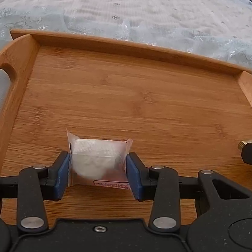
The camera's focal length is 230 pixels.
1. How far is pixel (x=209, y=81) beyond pixel (x=226, y=133) as seen from the camera?
(A) 99 mm
(B) 169 mm
(C) 34 mm
(D) 58 mm
D
2. how about the bamboo tray at (x=131, y=90), is it farther than 400 mm from the camera
(A) Yes
(B) No
B
3. Estimate how far from the lens pixel (x=249, y=53) is.
(A) 219 mm
(B) 565 mm
(C) 907 mm
(D) 351 mm
D
4. Tell me the distance between the camera and pixel (x=61, y=29).
(A) 305 mm
(B) 619 mm
A
5. For this photo, is pixel (x=44, y=104) or pixel (x=66, y=62) closer to the camera?
(A) pixel (x=44, y=104)
(B) pixel (x=66, y=62)
A
